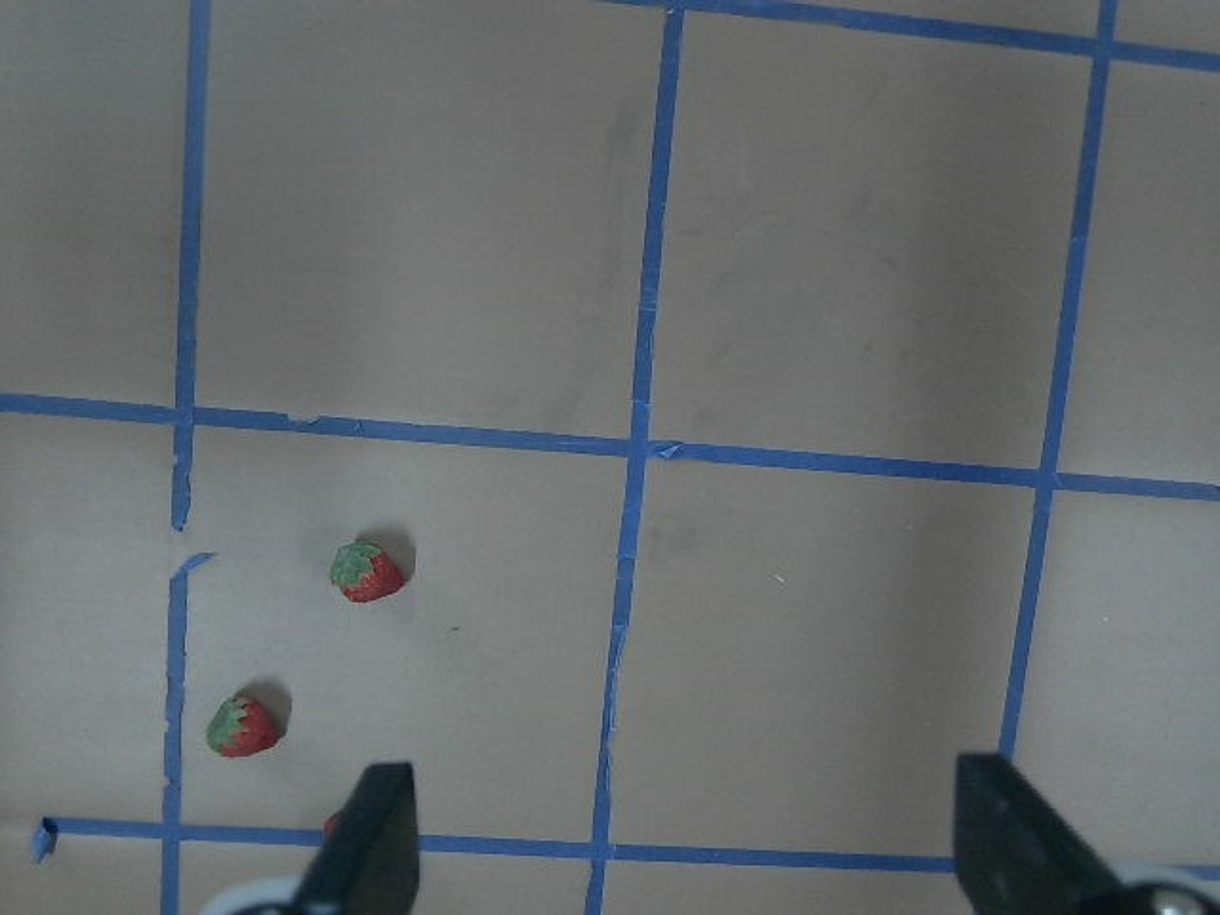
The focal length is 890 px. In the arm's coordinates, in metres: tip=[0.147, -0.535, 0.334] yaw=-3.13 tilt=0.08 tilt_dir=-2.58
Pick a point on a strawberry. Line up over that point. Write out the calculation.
Strawberry: at (366, 572)
Going straight down, the gripper lands at: (598, 529)
Offset right in the picture ≈ -0.122 m
Offset up in the picture ≈ -0.016 m
Picture right, in the arm's axes = (cos(yaw), sin(yaw)) = (cos(-3.13), sin(-3.13)) = (-1.000, -0.012)
Picture up, in the arm's axes = (-sin(yaw), cos(yaw)) = (0.012, -1.000)
Move = offset right × picture right + offset up × picture up = -0.122 × (-1.000, -0.012) + (-0.016) × (0.012, -1.000) = (0.122, 0.017) m
New position = tip + move = (0.147, -0.535) + (0.122, 0.017) = (0.269, -0.518) m
Distance to move = √(0.122² + 0.017²) = 0.123 m
Already lined up (within 0.02 m)? 0.123 ≥ 0.02, so no
